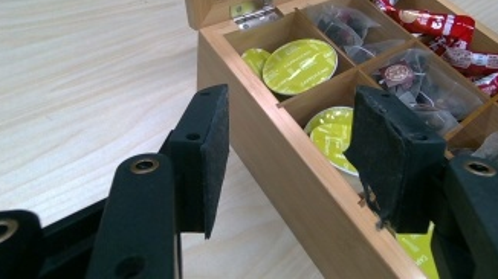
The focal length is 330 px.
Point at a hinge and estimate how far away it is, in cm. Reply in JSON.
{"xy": [254, 12], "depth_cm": 24.8}
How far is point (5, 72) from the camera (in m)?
0.27
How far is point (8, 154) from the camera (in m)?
0.23
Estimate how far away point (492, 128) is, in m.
0.23
